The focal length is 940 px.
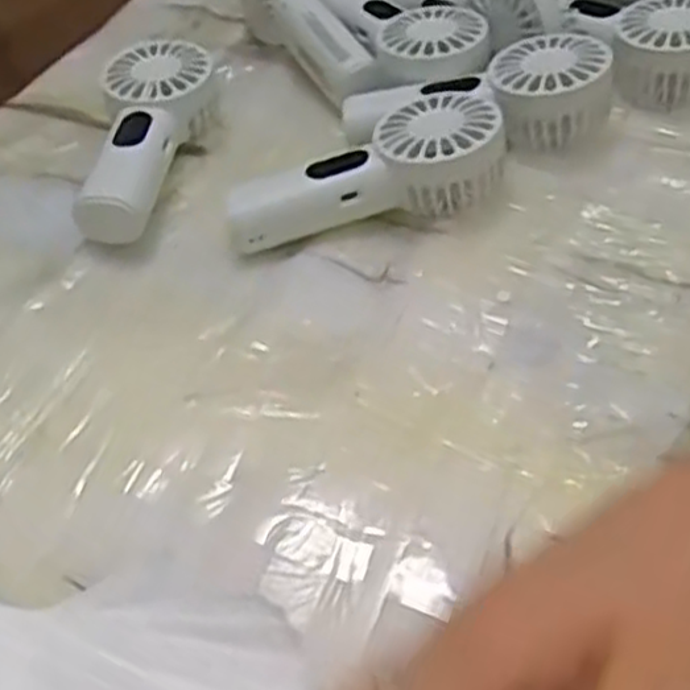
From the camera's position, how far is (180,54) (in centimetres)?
51.5

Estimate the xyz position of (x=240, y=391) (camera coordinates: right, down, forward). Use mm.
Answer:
(-44, 19, 396)

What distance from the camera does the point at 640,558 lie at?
0.230 metres

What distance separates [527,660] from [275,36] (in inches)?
17.81

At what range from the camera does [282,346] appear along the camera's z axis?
41.1 centimetres

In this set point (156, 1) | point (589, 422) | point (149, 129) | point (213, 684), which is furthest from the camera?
point (156, 1)

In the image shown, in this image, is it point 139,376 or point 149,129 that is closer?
point 139,376

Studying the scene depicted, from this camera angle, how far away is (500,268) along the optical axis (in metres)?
0.428

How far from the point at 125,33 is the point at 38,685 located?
436 mm

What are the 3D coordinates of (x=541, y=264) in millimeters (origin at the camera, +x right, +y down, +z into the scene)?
(90, -37, 429)

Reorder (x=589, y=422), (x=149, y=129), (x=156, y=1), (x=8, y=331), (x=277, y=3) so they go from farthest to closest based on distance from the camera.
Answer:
(x=156, y=1) > (x=277, y=3) > (x=149, y=129) > (x=8, y=331) > (x=589, y=422)

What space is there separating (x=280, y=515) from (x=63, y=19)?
5.281ft

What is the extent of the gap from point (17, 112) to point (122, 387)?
24.7cm

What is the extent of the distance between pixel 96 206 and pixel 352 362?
0.150 m

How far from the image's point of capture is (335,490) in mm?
355

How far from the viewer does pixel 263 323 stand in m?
0.420

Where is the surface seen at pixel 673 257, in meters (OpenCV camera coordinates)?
(0.151, -0.040, 0.431)

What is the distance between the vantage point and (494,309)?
1.365 feet

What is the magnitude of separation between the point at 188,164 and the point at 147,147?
4.2 cm

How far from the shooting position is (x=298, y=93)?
54.1cm

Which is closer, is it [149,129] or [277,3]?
[149,129]

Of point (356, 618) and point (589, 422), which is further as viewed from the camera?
point (589, 422)

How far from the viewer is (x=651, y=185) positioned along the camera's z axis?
46.8 cm
